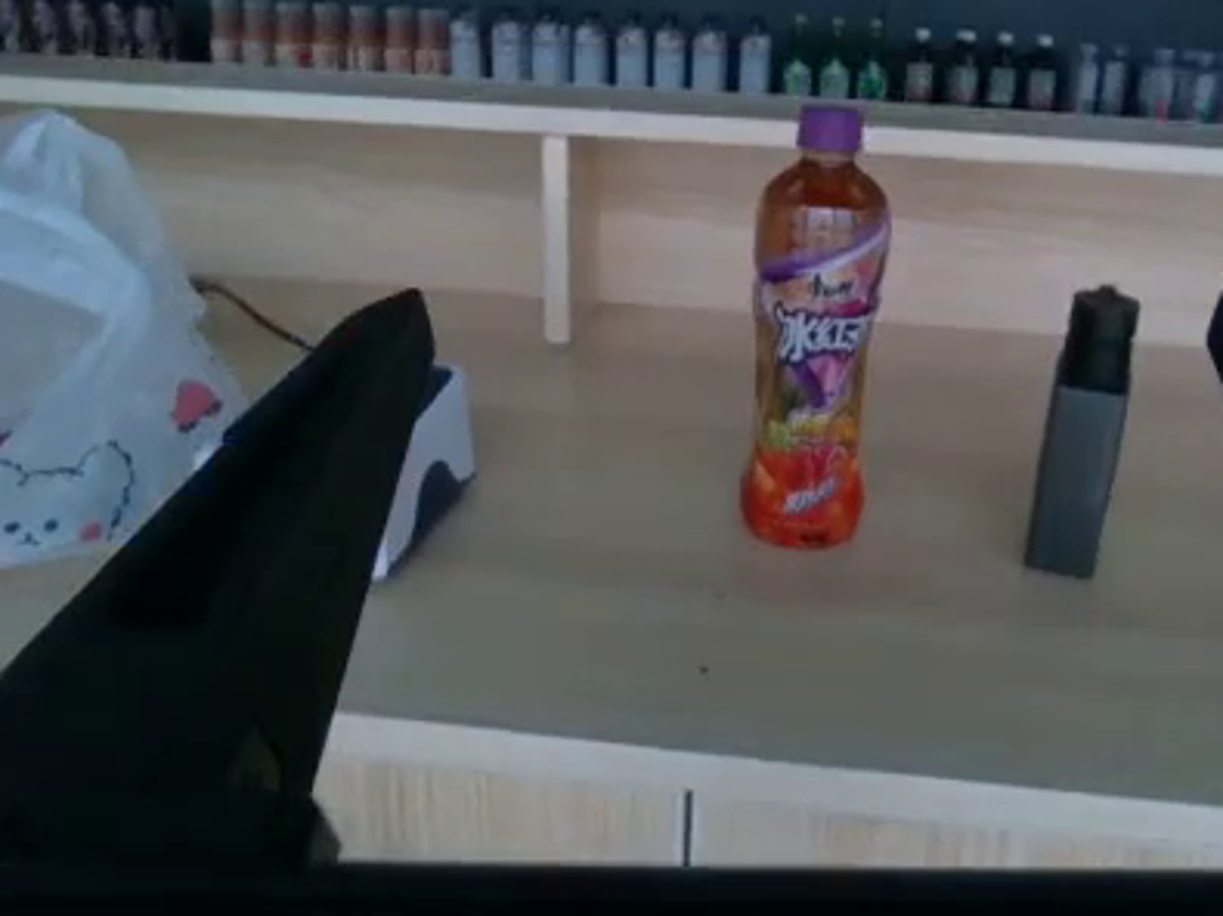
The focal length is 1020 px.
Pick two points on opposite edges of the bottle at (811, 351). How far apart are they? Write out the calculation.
Real span ≈ 21.2 cm
Opposite edges: (791, 547), (836, 110)
Span in pixels = sqrt((836 - 791)^2 + (547 - 110)^2) = 439 px
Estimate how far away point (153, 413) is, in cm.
50.1
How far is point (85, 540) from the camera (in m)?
0.47
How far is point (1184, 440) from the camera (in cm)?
65.2
